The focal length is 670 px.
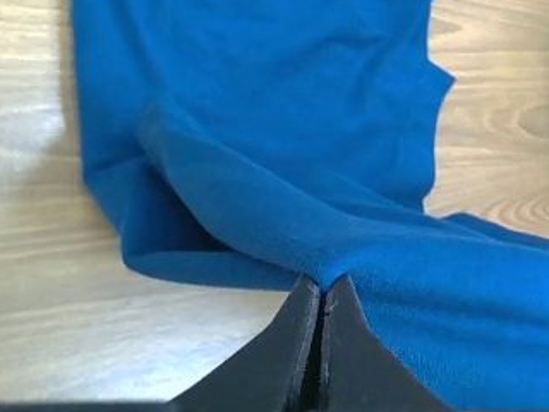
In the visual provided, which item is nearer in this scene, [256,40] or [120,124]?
[120,124]

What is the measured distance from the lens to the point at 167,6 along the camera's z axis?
337 mm

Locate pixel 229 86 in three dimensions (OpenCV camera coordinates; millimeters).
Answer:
(-23, -63, 357)

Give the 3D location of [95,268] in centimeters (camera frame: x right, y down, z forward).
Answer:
(-8.1, 2.9, 31.9)

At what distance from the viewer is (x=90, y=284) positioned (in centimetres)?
31.8

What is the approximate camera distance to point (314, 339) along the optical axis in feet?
0.359

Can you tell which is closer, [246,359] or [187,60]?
[246,359]

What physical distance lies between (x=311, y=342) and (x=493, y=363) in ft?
0.298

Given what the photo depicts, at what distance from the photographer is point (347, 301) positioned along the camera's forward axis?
123mm

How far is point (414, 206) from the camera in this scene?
415 millimetres

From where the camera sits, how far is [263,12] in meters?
0.371

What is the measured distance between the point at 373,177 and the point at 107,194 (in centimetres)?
16.0

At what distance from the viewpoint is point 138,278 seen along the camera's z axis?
0.329 meters

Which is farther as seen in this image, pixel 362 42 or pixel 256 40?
pixel 362 42

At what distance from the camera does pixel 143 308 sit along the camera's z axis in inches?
13.00

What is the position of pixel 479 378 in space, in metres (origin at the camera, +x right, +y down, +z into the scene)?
(0.055, 0.046, 0.174)

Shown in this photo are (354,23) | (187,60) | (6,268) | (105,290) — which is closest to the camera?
(6,268)

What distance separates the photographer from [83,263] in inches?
12.46

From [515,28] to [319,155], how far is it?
0.742 feet

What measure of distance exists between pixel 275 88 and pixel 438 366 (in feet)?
0.765

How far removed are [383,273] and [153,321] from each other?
0.203m

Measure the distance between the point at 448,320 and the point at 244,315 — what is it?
204mm

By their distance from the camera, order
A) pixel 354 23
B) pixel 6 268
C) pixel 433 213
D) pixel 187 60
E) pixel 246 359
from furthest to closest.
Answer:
pixel 433 213
pixel 354 23
pixel 187 60
pixel 6 268
pixel 246 359
